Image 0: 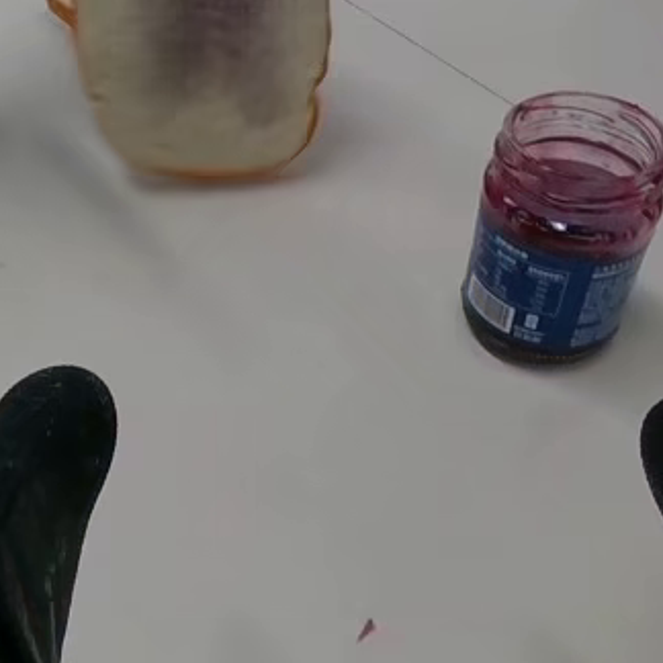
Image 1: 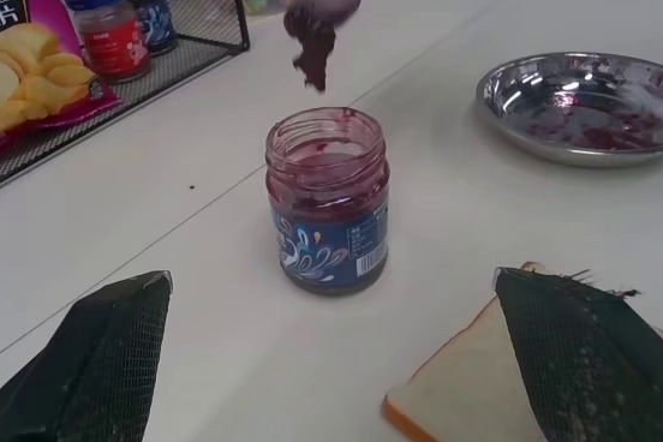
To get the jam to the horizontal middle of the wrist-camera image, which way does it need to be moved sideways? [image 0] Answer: left
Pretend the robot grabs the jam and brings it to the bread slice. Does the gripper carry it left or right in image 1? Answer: right
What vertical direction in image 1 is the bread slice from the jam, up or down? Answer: down
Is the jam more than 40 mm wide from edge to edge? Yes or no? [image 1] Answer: Yes
